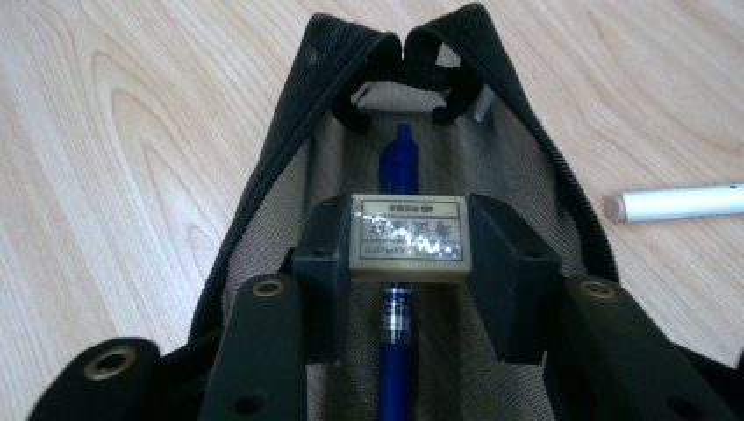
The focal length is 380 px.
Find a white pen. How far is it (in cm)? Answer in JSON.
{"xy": [678, 200], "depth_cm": 15.5}
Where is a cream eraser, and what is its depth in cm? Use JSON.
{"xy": [407, 230], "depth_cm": 9.2}
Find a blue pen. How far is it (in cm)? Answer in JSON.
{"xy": [399, 167], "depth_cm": 16.4}
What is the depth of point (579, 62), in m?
0.189
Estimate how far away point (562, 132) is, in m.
0.178
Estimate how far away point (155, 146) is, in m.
0.184
